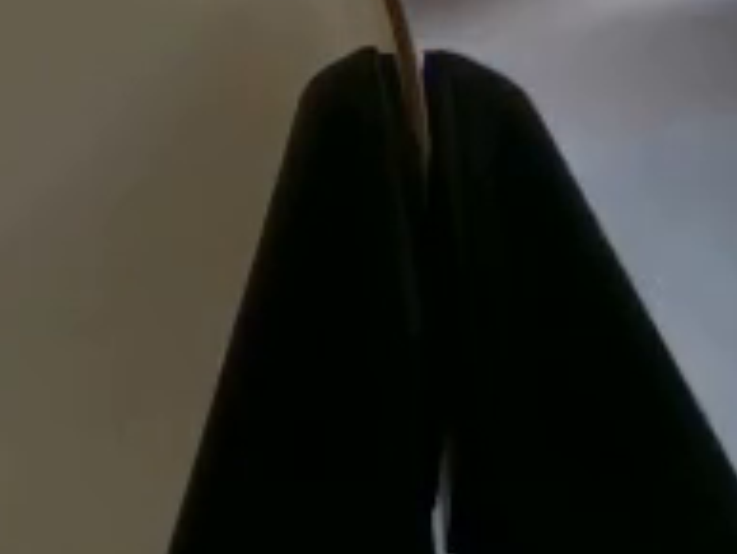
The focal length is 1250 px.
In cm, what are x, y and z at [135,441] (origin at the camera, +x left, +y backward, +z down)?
(2.9, -15.9, 2.0)

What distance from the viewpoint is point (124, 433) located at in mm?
160

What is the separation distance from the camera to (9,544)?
0.162 metres

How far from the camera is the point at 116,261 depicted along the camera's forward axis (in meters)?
0.159

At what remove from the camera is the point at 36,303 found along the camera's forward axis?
16.1cm

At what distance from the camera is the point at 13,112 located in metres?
0.159

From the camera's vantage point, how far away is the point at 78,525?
0.161 metres

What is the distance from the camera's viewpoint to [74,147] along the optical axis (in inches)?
6.23

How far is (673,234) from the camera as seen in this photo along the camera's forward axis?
594mm

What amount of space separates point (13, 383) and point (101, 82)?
4.0 centimetres

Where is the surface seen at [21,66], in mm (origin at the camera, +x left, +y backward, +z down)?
(45, -158, -27)

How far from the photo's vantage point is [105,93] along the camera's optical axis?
157 mm

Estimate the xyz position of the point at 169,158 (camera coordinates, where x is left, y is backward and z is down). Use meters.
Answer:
(0.025, -0.156, -0.015)
